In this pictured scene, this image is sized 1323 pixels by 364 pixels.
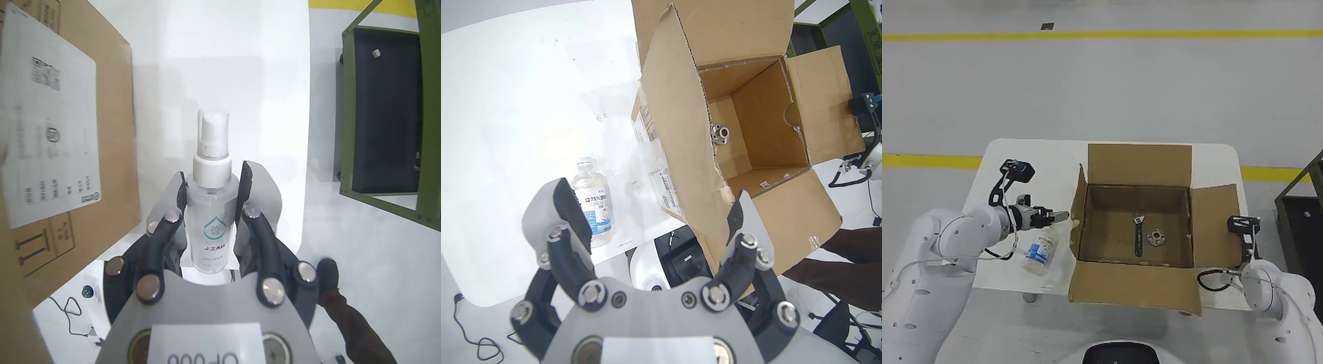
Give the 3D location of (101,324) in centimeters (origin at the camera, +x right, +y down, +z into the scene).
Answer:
(-40.9, 53.9, 53.8)

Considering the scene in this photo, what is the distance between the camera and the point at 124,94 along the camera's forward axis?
191mm

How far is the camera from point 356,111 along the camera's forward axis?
2.128 feet

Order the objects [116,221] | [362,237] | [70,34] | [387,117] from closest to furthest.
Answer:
[70,34] → [116,221] → [387,117] → [362,237]

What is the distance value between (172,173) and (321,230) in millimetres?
939

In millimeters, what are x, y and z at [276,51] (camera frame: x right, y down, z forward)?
(74, -150, 193)

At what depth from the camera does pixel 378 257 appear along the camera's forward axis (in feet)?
2.730

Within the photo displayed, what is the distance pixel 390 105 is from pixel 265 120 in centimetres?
81.7

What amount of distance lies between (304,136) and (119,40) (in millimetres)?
245

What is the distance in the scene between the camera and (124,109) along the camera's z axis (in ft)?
0.628

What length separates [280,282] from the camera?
5.7 cm

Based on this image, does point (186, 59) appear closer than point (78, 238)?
No

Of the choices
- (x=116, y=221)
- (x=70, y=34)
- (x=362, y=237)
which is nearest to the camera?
(x=70, y=34)

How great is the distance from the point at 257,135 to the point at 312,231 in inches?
34.33

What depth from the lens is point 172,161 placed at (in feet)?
0.708

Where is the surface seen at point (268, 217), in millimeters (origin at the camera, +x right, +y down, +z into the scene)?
(28, 23, 87)

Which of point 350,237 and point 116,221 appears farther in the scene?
point 350,237

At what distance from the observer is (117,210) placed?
17.7 centimetres

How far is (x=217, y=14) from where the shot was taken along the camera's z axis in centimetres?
19.4

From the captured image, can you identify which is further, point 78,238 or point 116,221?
point 116,221

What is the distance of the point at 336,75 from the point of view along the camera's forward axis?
2.625ft

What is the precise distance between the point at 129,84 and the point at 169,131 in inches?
3.02

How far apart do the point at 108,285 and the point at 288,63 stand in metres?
0.259
